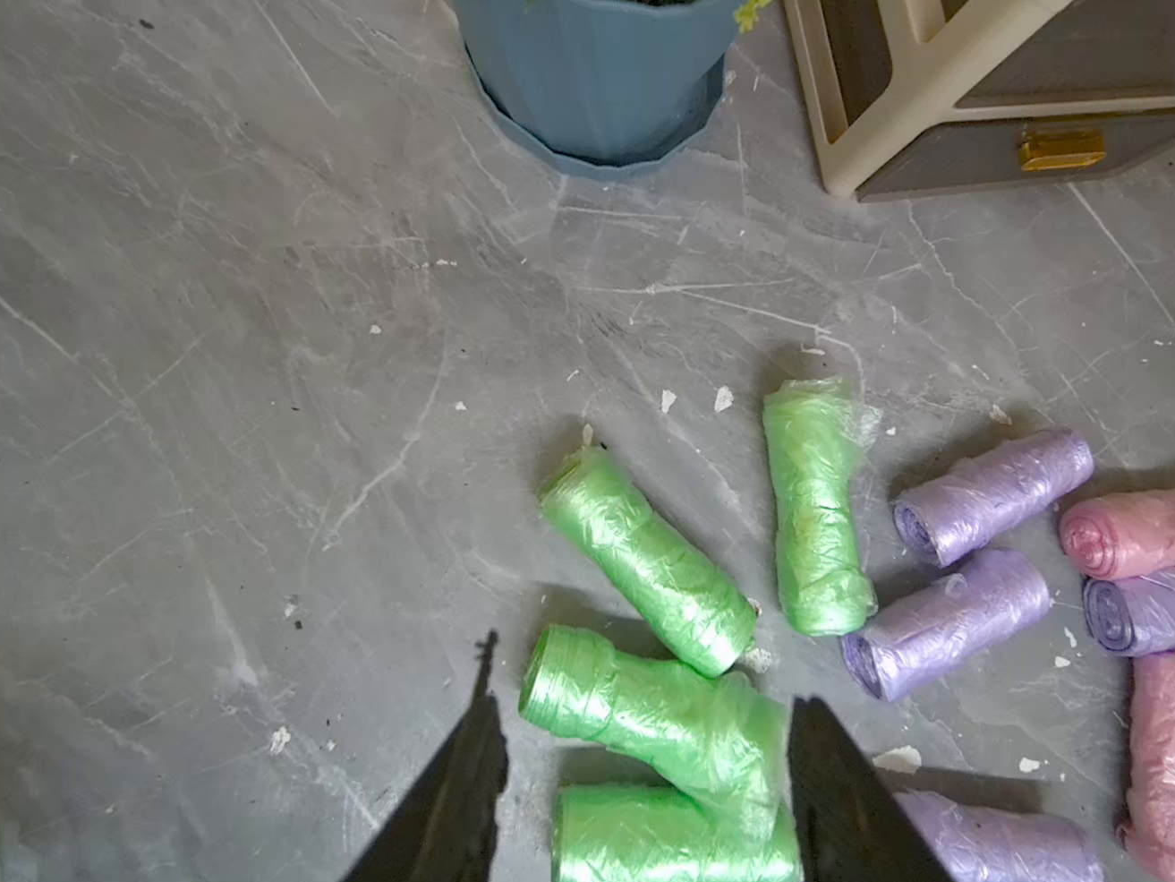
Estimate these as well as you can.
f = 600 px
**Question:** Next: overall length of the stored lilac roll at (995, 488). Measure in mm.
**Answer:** 104 mm.

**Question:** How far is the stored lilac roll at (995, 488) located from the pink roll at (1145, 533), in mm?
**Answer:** 91 mm.

